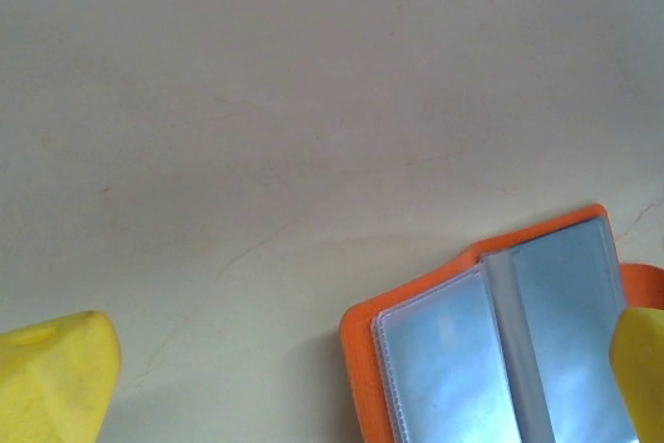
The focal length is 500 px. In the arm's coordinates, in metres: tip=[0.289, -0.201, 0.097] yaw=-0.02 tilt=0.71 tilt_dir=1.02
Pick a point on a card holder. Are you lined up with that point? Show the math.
Card holder: at (505, 343)
Going straight down, the gripper lands at: (269, 288)
Gap right in the picture ≈ 0.086 m
Gap up in the picture ≈ -0.023 m
Picture right, in the arm's axes = (cos(yaw), sin(yaw)) = (cos(-0.02), sin(-0.02)) = (1.000, -0.020)
Picture up, in the arm's axes = (-sin(yaw), cos(yaw)) = (0.020, 1.000)
Move = gap right × picture right + gap up × picture up = 0.086 × (1.000, -0.020) + (-0.023) × (0.020, 1.000) = (0.086, -0.025) m
Goal = tip + move = (0.289, -0.201) + (0.086, -0.025) = (0.375, -0.226) m
Length of the move = √(0.086² + (-0.025)²) = 0.090 m
Lined up (within 0.02 m)? 0.090 ≥ 0.02, so no
